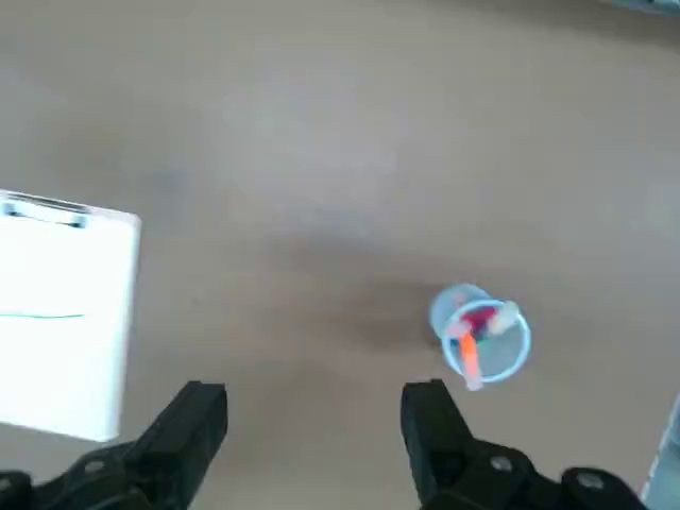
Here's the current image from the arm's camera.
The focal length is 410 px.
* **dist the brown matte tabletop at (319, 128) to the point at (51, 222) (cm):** 35
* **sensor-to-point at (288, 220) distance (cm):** 51
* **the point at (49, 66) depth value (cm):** 48
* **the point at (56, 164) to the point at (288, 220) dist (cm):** 29
